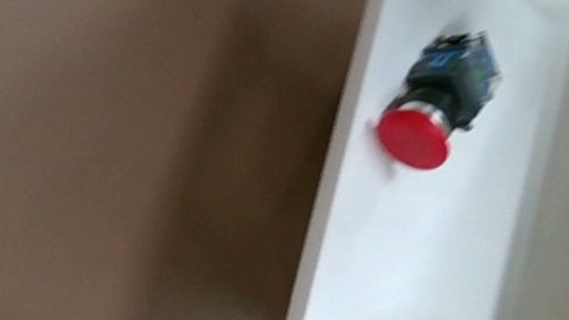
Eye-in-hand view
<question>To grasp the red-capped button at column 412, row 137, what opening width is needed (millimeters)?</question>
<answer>36 mm</answer>
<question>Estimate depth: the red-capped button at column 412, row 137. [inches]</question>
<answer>13.0 in</answer>
